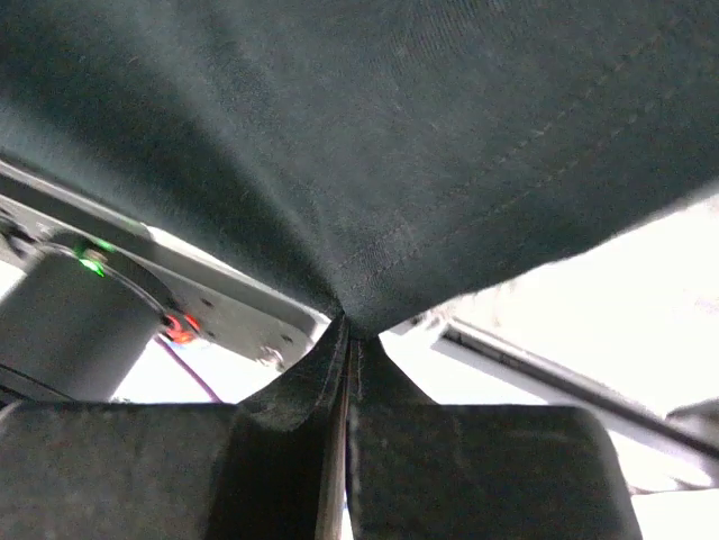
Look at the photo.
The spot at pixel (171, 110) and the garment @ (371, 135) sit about 6.6 cm from each other.
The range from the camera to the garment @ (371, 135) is 11.9 cm.
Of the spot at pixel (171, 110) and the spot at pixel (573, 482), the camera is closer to the spot at pixel (573, 482).
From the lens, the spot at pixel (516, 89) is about 9.7 cm away.
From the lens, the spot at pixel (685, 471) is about 20.7 cm away.
